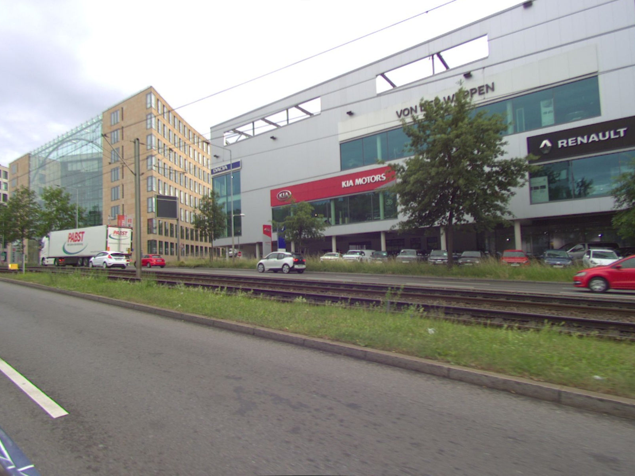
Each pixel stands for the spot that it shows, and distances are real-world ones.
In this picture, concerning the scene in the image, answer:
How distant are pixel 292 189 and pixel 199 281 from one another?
28.3 meters

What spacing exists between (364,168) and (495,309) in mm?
32857

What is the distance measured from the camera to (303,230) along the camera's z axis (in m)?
32.3

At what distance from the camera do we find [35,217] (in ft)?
232

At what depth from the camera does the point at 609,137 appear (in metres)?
27.9

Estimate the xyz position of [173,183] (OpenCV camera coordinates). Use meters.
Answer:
(-27.32, -10.09, 74.31)

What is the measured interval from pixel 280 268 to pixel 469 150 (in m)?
14.7

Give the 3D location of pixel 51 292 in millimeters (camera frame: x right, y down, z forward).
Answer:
(-8904, 1788, 13060)

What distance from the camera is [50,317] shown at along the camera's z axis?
843 centimetres

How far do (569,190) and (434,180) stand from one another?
13.7m

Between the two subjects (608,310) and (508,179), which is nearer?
(608,310)

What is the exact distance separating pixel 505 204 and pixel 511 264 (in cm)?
404

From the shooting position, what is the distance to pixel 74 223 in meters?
60.6

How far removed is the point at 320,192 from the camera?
4337 centimetres

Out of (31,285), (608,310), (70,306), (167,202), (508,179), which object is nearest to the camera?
(608,310)

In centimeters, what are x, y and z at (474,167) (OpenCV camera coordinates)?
(904, -394, 2306)

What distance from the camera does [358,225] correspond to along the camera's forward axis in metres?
40.4

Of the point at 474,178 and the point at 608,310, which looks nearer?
the point at 608,310

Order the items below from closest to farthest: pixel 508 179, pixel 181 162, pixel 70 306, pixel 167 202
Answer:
1. pixel 70 306
2. pixel 508 179
3. pixel 167 202
4. pixel 181 162

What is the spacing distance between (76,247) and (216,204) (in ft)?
52.3

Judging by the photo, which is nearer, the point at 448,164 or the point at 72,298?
the point at 72,298

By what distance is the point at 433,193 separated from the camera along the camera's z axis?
25.2 metres

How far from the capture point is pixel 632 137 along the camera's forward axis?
27239 mm
